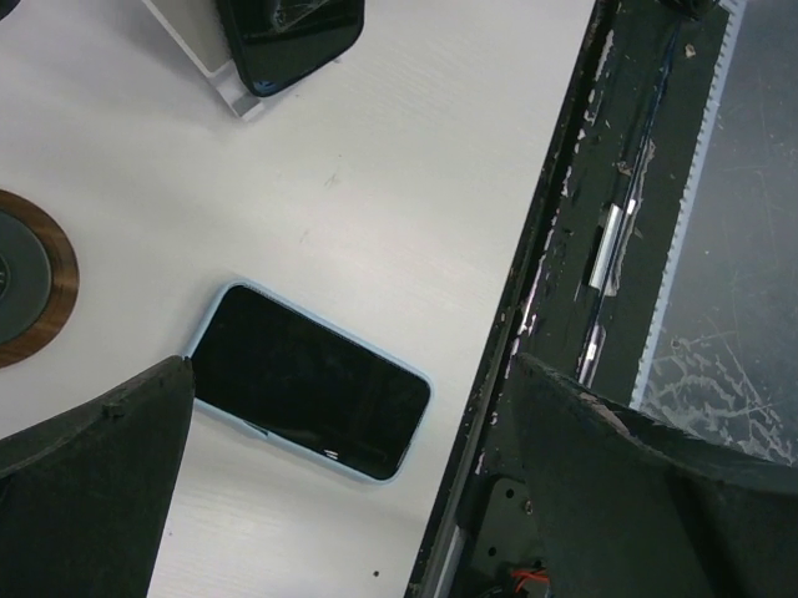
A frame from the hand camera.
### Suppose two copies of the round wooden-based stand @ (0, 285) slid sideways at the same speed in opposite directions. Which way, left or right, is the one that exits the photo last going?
right

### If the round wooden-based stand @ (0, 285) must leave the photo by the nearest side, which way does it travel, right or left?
left

